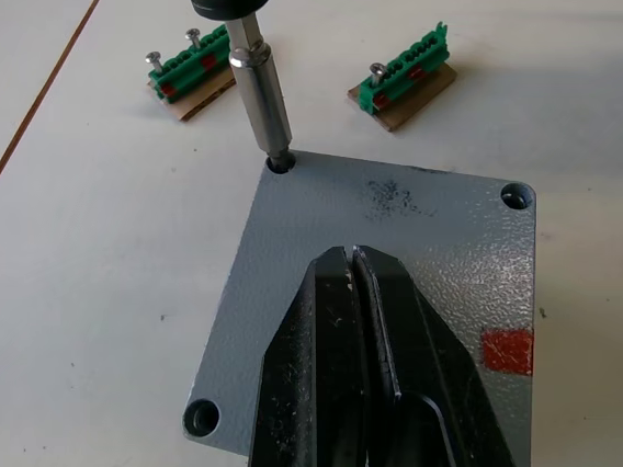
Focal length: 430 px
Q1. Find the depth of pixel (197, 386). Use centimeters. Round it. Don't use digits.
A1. Ten centimetres

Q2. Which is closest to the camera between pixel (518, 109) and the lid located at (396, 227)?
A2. The lid located at (396, 227)

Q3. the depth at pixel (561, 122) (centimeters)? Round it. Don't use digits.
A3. Eighteen centimetres

